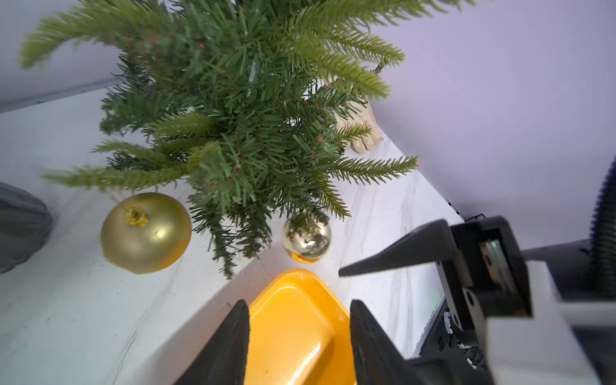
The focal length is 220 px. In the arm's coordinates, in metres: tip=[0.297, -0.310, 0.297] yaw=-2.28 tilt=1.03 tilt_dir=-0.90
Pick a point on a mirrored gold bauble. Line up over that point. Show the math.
Mirrored gold bauble: pixel (146, 230)
Where the gripper would land: (246, 320)
Offset right in the picture ≈ -0.091 m
Offset up in the picture ≈ 0.047 m
Picture right, in the arm's axes = (cos(yaw), sin(yaw)) = (cos(-2.28), sin(-2.28)) = (-0.651, -0.759)
Picture up, in the arm's axes = (-sin(yaw), cos(yaw)) = (0.759, -0.651)
Move = offset right × picture right + offset up × picture up = -0.091 × (-0.651, -0.759) + 0.047 × (0.759, -0.651) = (0.095, 0.038) m
Goal = tip + move = (0.297, -0.310) + (0.095, 0.038) = (0.392, -0.272) m
Length of the move = √(0.095² + 0.038²) = 0.102 m
Lined up already (within 0.02 m)? 0.102 ≥ 0.02, so no
